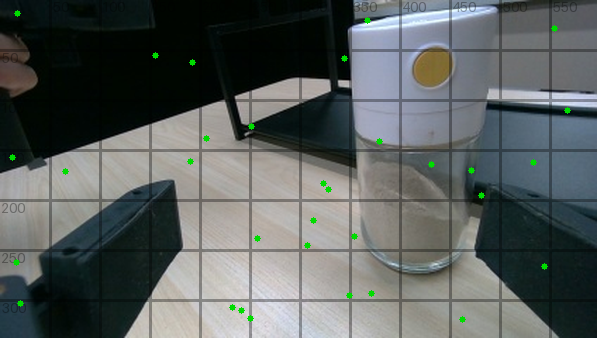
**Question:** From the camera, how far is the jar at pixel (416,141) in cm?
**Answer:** 12.6

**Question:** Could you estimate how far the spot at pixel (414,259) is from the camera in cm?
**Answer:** 15.4

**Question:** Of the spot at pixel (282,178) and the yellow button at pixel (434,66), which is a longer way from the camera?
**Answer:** spot at pixel (282,178)

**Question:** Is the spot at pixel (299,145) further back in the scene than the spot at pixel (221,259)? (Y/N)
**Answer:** Y

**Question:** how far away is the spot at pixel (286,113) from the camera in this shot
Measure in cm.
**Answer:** 40.3

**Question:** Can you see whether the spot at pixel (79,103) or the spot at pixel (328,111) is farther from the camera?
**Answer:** spot at pixel (79,103)

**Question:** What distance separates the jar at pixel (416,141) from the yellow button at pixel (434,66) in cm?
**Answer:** 3.0

